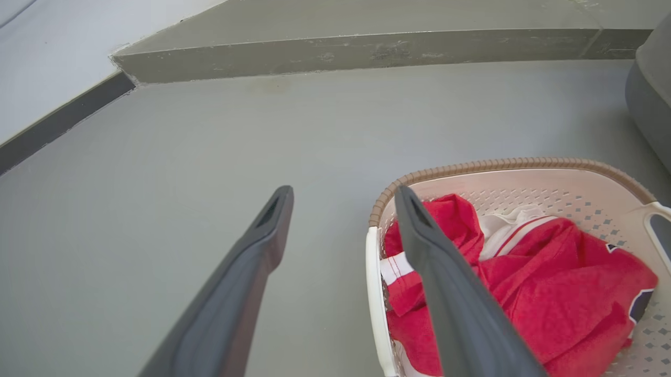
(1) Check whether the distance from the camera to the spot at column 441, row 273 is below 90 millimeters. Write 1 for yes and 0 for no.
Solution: 1
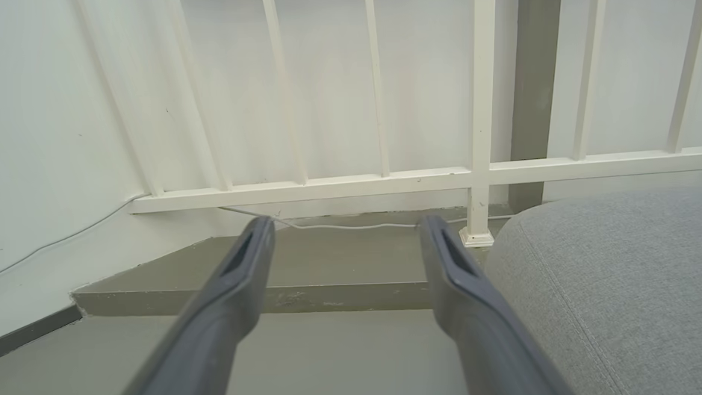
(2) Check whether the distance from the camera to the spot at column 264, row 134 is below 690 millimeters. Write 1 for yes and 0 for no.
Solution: 0
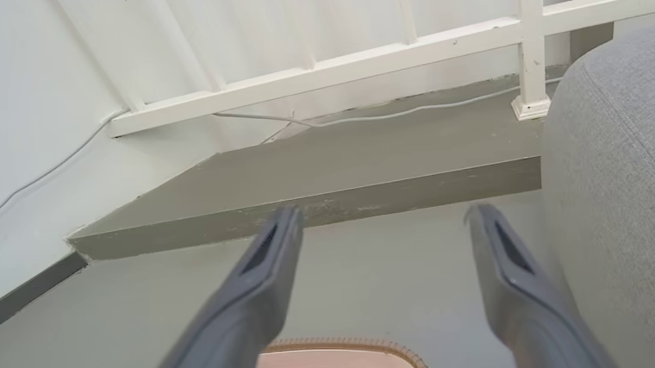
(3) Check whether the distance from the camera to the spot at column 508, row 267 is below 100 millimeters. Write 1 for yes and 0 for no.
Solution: 1
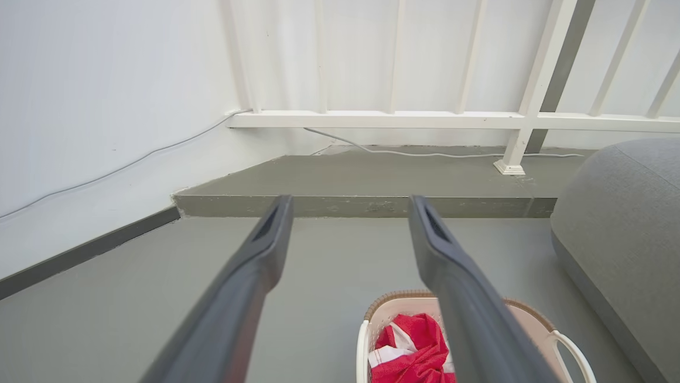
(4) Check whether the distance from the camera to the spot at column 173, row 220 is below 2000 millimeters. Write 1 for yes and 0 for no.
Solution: 1
